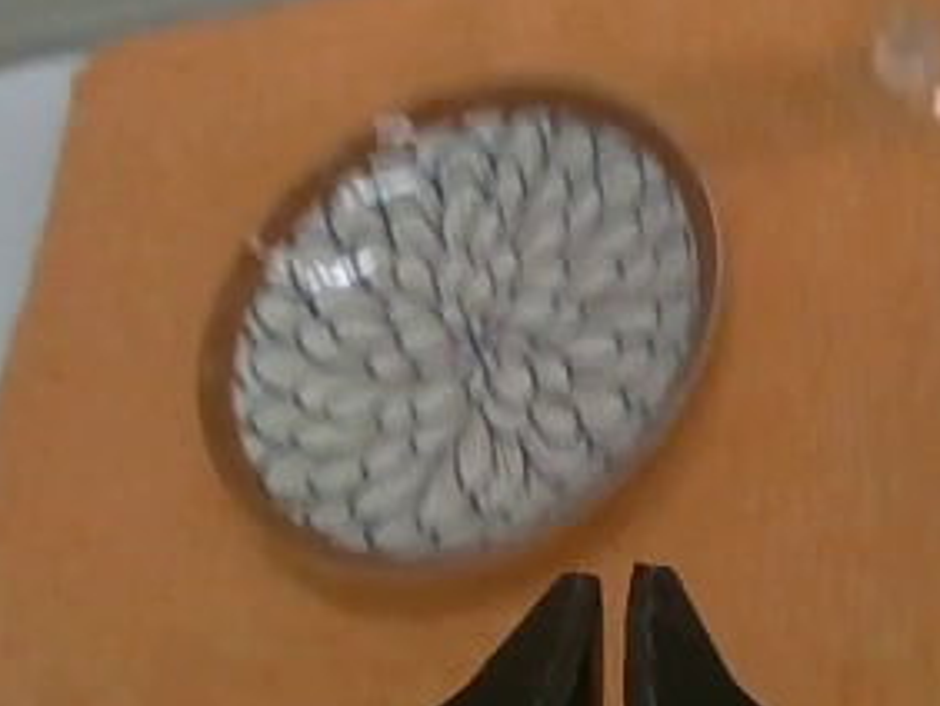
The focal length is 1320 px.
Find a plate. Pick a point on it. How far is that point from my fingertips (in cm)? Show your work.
Where the fingertips would meet: at (616, 600), depth ≈ 14.9 cm
Plate: at (461, 328), depth ≈ 47.6 cm
Ahead = object depth - fingertip depth = 47.6 - 14.9 = 32.7 cm
Right of the fingertips ≈ -6.7 cm
Down from the fingertips ≈ -5.6 cm
Straight-line distance = √(ahead² + right² + down²) = √(32.7² + (-6.7)² + (-5.6)²) = 33.8 cm
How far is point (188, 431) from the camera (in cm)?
49.9
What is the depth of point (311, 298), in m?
0.496
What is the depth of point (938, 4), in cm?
47.1
